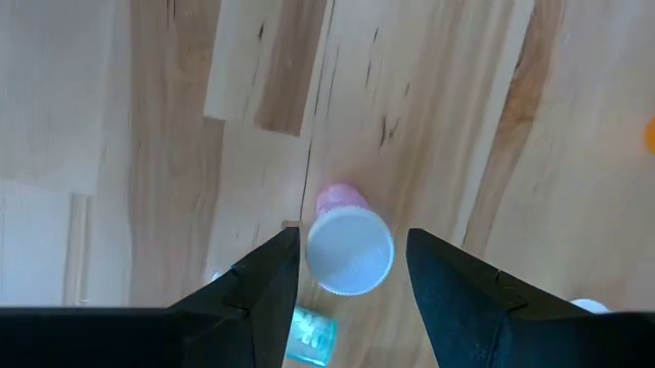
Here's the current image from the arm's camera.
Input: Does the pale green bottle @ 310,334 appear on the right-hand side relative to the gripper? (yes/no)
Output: no
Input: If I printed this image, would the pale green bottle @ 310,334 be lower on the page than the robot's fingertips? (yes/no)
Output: Yes.
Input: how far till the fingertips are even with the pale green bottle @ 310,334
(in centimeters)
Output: It's 2.8 centimeters.
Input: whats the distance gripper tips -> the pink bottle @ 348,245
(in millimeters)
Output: Distance is 12 millimeters.
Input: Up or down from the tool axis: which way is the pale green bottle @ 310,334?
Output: It's down in the gripper's frame.
